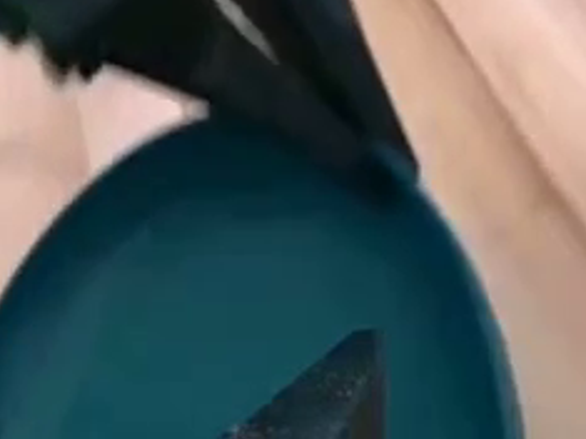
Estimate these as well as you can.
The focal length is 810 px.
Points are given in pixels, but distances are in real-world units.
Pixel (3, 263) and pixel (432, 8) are 23 cm apart.
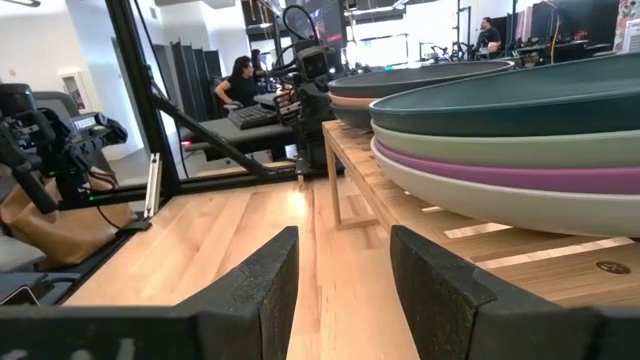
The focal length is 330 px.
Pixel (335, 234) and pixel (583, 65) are 36 cm apart.
